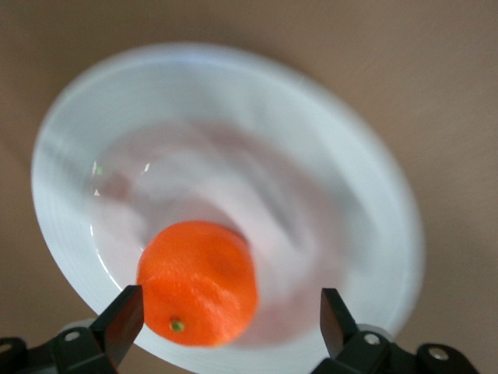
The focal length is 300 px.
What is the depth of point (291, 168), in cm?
15.9
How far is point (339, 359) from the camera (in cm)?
9.1
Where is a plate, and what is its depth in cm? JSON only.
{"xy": [168, 134], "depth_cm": 16.5}
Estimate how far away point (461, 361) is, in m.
0.10
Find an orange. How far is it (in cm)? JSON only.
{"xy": [196, 276], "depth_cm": 15.3}
